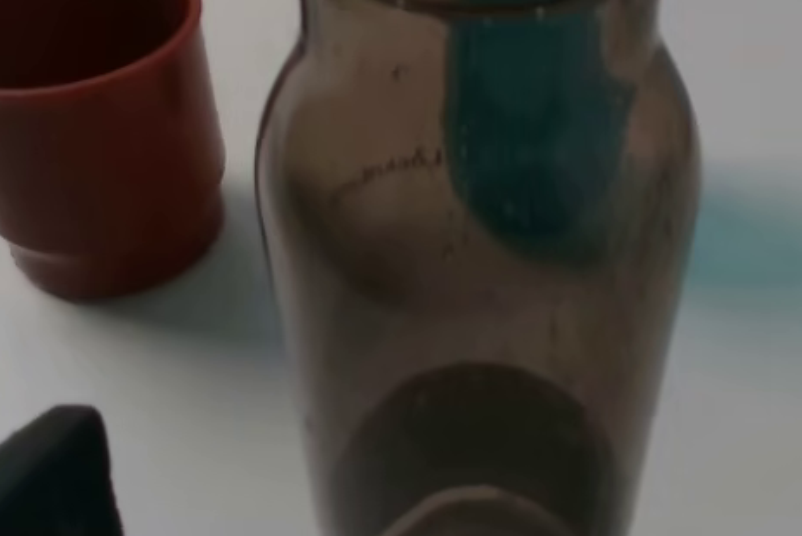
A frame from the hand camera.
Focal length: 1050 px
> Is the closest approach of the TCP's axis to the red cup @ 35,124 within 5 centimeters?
no
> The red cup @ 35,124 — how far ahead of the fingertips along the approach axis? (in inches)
6.6 inches ahead.
